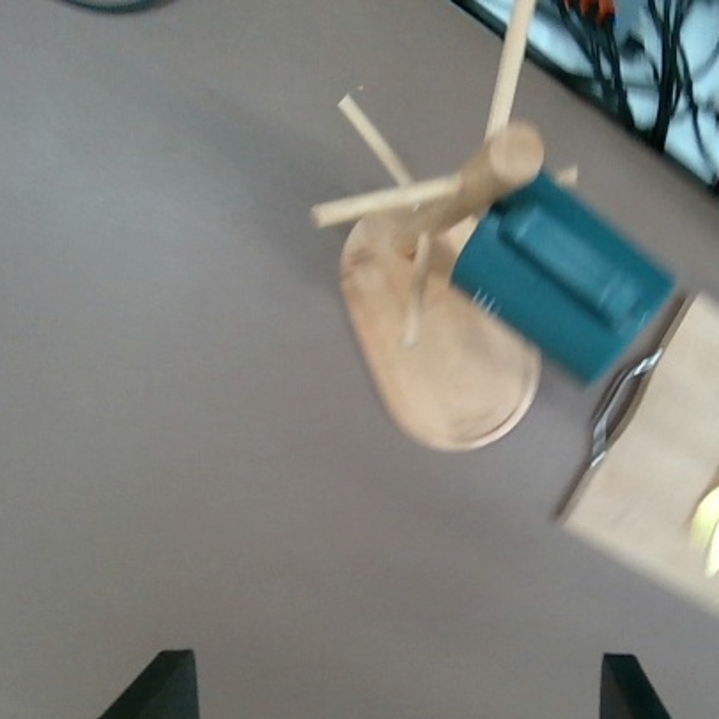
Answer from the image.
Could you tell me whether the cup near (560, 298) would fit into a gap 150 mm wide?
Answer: yes
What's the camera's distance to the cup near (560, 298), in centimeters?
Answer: roughly 33.1 cm
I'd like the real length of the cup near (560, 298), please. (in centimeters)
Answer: roughly 9.4 cm
